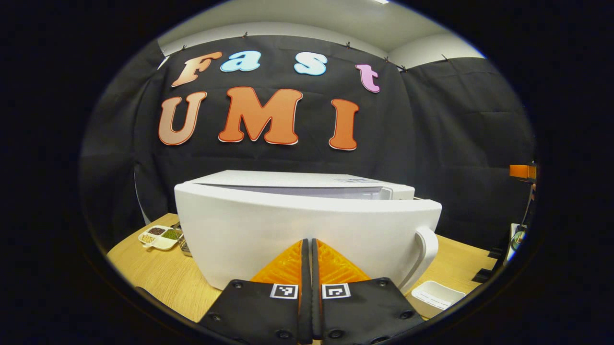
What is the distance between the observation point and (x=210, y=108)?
54.5 centimetres

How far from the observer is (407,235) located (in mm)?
147

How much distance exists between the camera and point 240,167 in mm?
610

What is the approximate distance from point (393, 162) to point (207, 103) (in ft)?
3.314

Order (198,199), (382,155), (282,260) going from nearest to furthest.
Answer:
1. (282,260)
2. (198,199)
3. (382,155)

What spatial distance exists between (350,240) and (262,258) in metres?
0.104

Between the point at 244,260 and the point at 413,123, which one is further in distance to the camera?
the point at 413,123

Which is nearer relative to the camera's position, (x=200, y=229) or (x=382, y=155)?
(x=200, y=229)

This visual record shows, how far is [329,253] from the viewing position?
0.116 meters

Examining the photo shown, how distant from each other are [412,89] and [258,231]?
135.5 cm

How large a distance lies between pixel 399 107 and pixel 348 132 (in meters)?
0.474

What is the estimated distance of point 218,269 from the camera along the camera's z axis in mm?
151

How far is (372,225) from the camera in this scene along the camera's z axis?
0.475 ft

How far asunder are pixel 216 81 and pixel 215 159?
1.533 feet

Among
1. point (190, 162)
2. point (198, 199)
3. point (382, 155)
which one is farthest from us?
point (382, 155)

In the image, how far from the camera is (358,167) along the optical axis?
2.386 ft

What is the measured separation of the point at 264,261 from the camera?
14.9 cm

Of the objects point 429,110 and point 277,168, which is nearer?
point 277,168

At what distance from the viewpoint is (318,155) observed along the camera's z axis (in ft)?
2.216

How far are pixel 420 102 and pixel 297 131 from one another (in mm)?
1000

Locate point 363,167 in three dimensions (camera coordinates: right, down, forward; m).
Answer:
(0.285, -0.045, 0.735)

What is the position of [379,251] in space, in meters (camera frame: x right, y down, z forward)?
(0.088, 0.104, 0.149)

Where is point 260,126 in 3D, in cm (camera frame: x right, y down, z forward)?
(-19.7, -23.7, 60.6)
